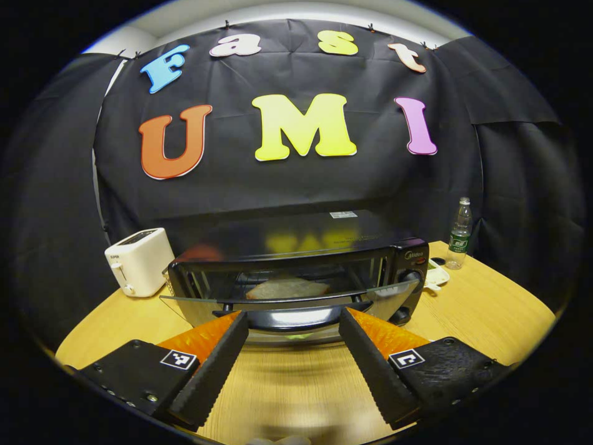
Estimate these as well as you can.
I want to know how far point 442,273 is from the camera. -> The depth is 35.8 cm.
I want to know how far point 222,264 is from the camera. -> The depth is 18.8 cm.
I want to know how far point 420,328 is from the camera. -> The depth is 23.9 cm.
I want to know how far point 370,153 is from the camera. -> The depth is 56.7 cm.
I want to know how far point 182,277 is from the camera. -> The depth is 19.5 cm.
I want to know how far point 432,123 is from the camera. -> The depth is 55.2 cm.
